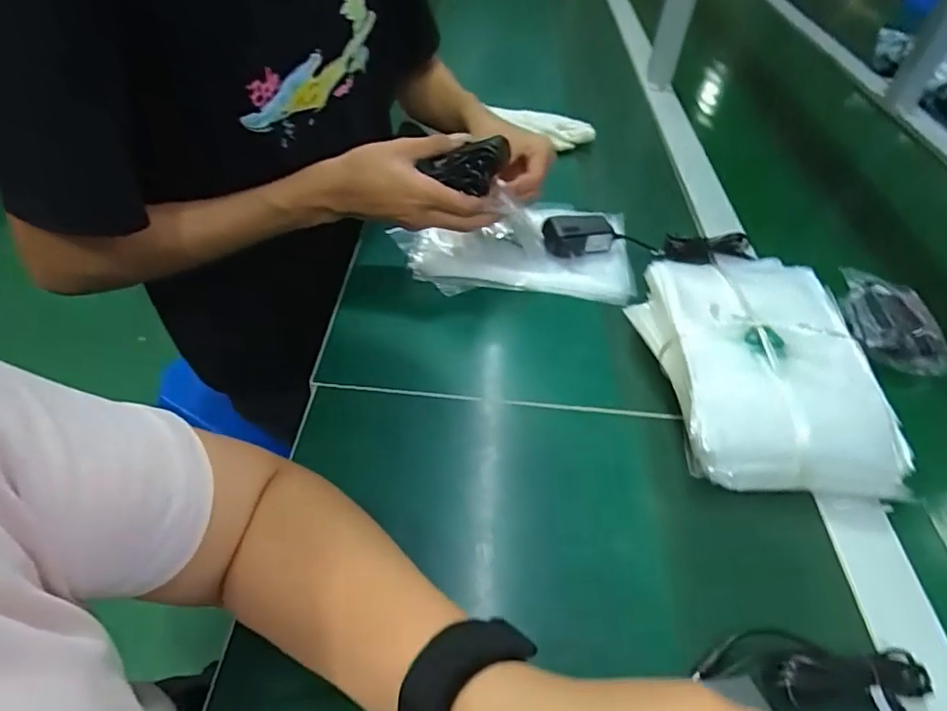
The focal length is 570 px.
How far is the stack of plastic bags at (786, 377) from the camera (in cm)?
48.6
